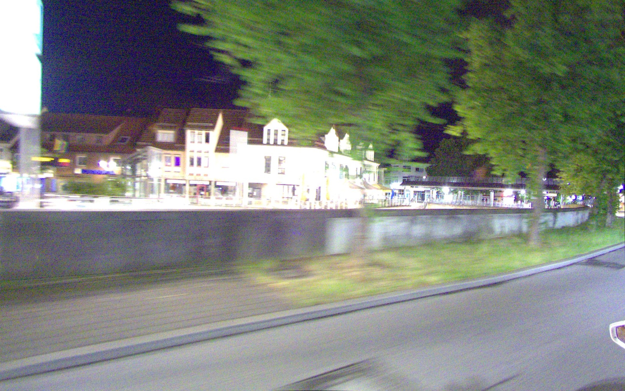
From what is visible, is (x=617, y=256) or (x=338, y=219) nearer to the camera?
(x=338, y=219)

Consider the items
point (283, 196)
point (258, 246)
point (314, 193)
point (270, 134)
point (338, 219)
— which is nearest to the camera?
point (258, 246)

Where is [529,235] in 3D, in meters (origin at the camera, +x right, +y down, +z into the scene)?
(6.76, 1.13, 10.09)

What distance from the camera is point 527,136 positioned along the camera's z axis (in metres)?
10.1

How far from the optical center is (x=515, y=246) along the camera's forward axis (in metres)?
9.37

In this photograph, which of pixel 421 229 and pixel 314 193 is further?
pixel 314 193

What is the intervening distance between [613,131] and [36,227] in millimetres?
18953

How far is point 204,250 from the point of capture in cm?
590

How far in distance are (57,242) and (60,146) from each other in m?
44.2

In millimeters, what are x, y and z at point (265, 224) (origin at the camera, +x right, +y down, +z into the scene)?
(-1007, 524, 6520)

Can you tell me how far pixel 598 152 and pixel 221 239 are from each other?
15802 mm

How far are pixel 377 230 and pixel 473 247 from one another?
2.67 m

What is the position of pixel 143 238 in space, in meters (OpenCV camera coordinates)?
(-2.89, 0.67, 5.40)

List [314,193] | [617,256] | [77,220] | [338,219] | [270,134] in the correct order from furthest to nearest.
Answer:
[314,193], [270,134], [617,256], [338,219], [77,220]

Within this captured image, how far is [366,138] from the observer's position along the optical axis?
19.2 feet

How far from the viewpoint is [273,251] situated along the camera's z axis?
6.62 meters

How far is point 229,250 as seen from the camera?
20.2 feet

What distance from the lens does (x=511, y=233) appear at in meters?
12.2

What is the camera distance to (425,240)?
917 cm

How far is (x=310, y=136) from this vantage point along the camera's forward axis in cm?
878

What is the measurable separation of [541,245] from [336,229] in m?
6.58

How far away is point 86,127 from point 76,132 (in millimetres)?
1239
